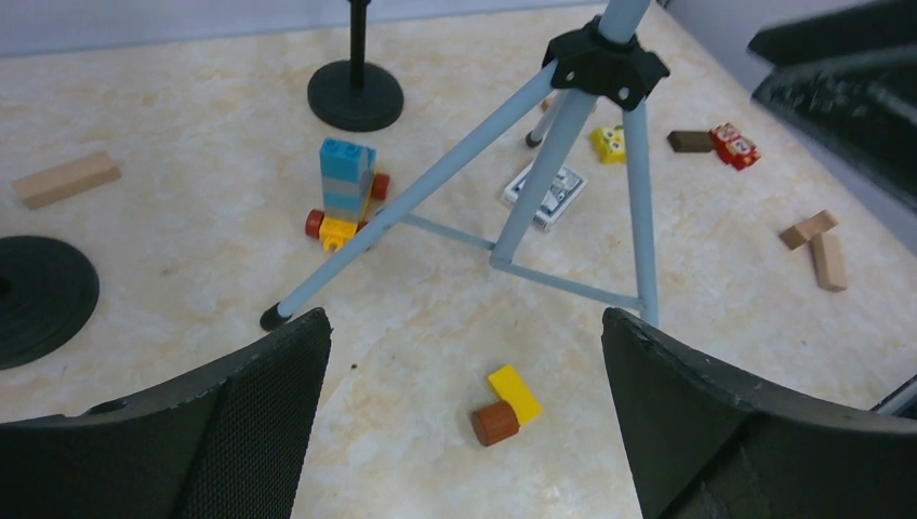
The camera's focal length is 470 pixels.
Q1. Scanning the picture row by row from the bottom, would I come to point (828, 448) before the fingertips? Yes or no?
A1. Yes

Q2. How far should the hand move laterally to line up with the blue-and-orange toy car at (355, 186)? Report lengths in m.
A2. 0.094 m to the left

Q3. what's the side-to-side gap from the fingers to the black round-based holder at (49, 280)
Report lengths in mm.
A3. 329 mm to the left

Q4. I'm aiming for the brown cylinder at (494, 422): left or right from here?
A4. Right

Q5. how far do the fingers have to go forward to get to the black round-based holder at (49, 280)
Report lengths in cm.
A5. About 14.0 cm

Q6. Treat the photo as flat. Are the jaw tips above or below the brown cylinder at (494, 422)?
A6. Above

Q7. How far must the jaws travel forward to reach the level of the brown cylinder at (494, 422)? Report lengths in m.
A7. About 0.060 m

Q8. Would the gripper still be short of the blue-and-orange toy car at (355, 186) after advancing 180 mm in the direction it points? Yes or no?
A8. Yes

